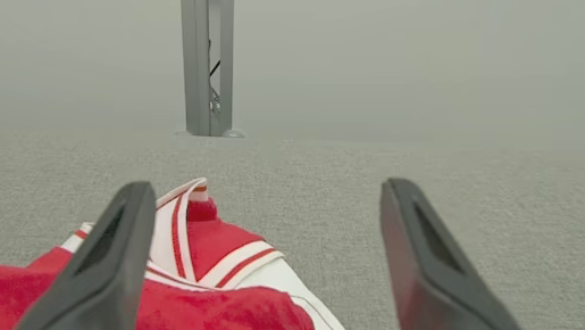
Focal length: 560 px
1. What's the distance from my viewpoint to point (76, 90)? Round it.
78 cm
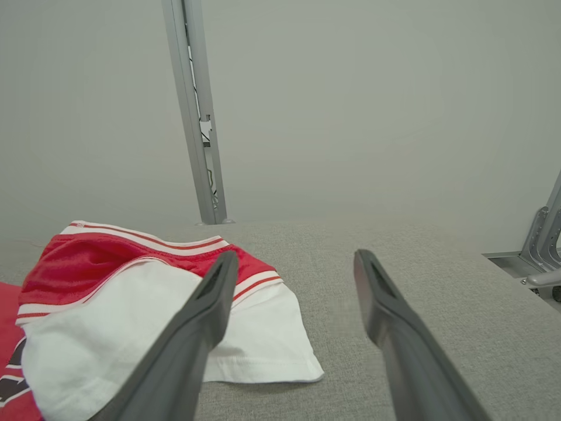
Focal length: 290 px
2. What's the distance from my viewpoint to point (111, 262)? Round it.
25 cm
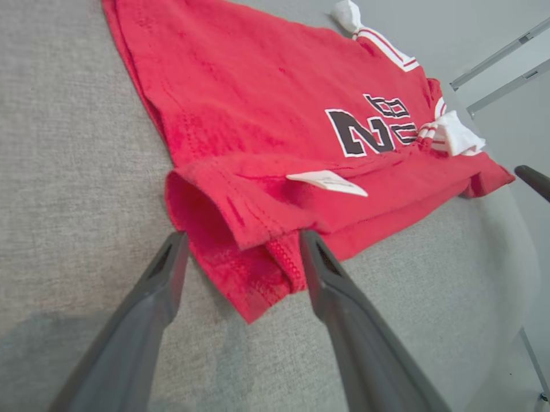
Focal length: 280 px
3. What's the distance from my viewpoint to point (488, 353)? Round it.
29 cm
